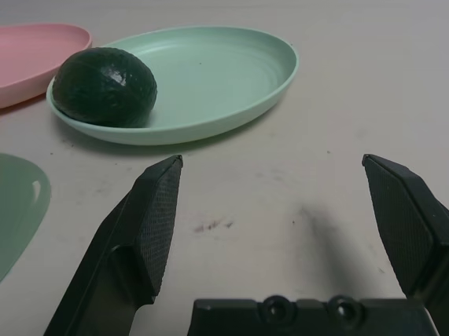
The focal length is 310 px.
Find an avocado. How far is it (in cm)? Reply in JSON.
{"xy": [103, 87], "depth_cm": 17.2}
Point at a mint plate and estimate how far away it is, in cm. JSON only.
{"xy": [228, 69], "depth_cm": 26.3}
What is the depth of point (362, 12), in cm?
38.0
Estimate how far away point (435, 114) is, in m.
0.210
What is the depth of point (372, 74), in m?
0.257
